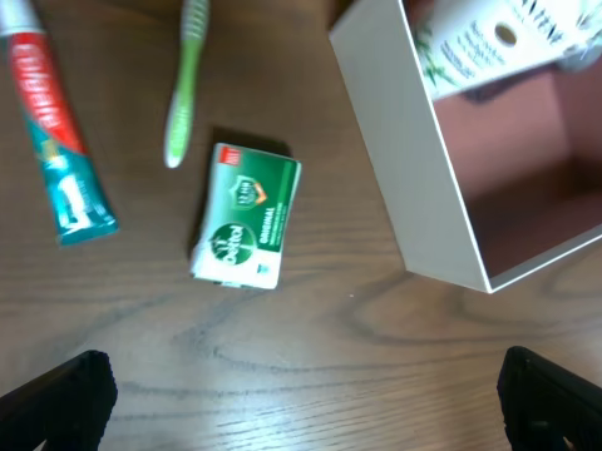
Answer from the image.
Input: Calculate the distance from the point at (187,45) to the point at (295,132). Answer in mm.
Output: 90 millimeters or so.
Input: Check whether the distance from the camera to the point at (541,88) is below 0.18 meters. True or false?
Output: false
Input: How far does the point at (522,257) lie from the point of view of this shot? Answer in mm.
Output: It's roughly 264 millimeters from the lens.
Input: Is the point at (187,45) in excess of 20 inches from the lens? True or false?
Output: false
